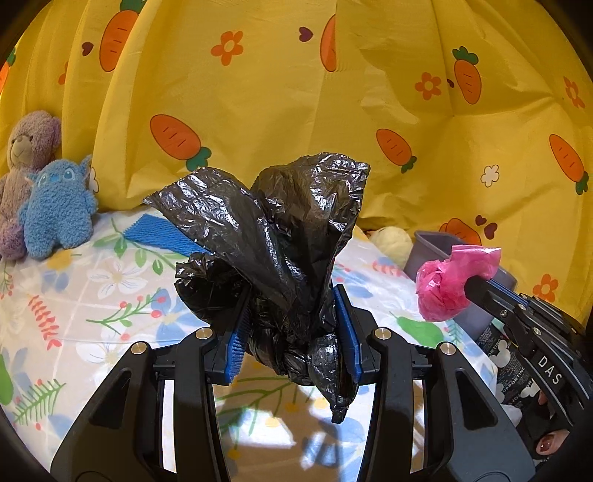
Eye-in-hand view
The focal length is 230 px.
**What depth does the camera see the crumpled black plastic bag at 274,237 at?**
7.9 cm

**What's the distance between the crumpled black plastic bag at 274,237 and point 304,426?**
18.7 cm

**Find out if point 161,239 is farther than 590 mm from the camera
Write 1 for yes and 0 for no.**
0

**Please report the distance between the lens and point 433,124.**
51.3 cm

